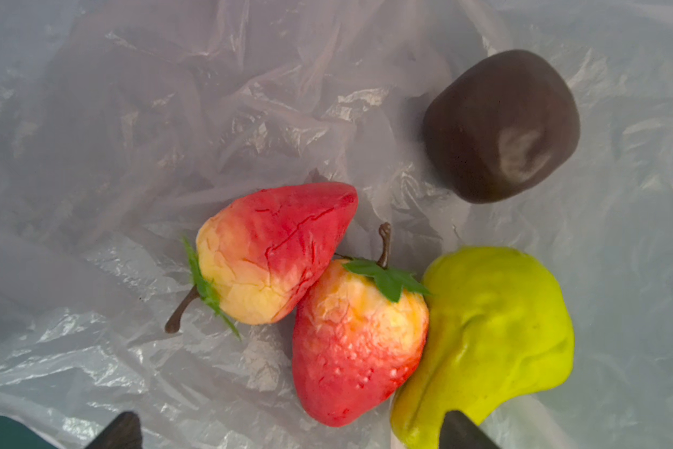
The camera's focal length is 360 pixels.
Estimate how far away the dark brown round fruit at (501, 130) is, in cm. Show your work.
True size ≈ 5.6 cm
Edges: (463, 73), (537, 184)
Size in the image = √((537 - 463)² + (184 - 73)²) = 133 px
Distance = focal length × true size / size in the image = 360 × 5.6 / 133 = 15.2 cm
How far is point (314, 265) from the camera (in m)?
0.14
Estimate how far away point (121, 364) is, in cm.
16.1
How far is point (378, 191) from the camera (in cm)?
18.3
